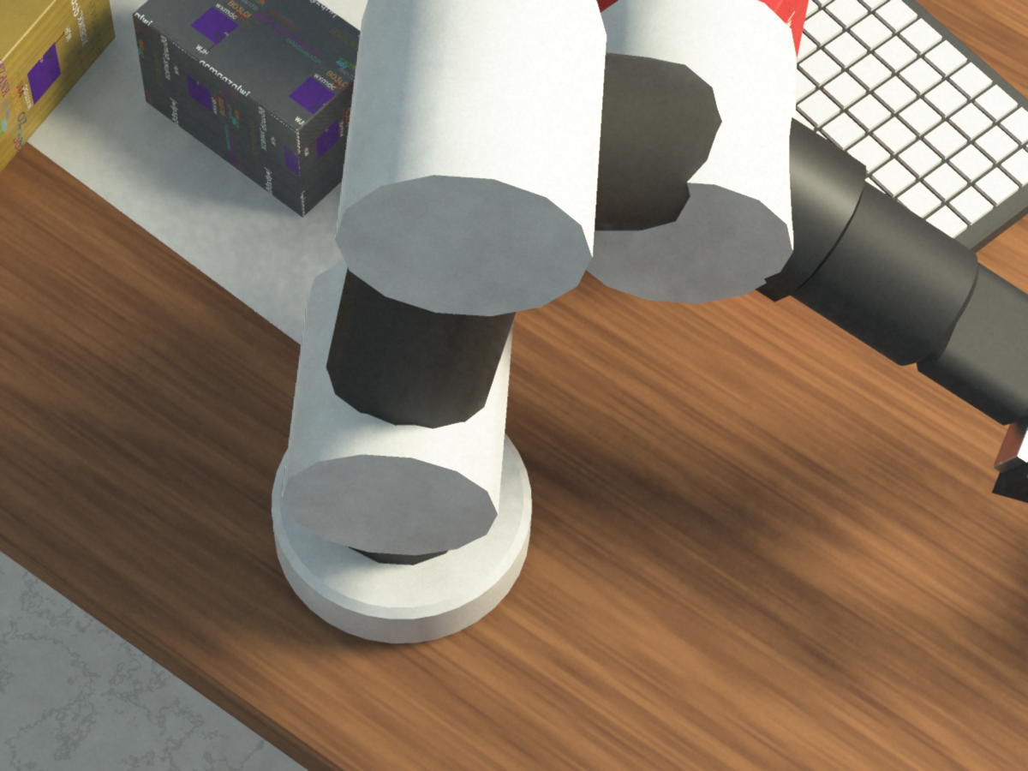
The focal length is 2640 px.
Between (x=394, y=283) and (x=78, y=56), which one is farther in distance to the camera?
(x=78, y=56)

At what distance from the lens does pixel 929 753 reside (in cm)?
123.3

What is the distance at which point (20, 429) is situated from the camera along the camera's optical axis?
1306 mm

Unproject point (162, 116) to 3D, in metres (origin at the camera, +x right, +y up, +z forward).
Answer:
(-0.187, 0.143, 1.402)

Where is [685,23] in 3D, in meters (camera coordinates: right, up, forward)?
(0.073, 0.153, 1.117)

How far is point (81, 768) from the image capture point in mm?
2190

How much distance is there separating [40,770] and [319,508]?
43.61 inches

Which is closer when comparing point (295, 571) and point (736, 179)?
point (736, 179)

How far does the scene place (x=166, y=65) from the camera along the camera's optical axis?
4.448 ft

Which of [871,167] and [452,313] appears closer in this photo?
[452,313]

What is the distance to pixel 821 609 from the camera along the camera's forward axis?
1.27 meters

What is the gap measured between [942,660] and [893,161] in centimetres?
27.7

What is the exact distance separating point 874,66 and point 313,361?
0.41m

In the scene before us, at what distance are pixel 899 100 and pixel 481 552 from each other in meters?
0.36

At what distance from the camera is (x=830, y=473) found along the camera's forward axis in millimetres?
1306

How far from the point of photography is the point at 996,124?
4.586 feet

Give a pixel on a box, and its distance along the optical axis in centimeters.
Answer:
[255,86], 131.9 centimeters

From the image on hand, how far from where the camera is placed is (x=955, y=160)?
138.2 cm
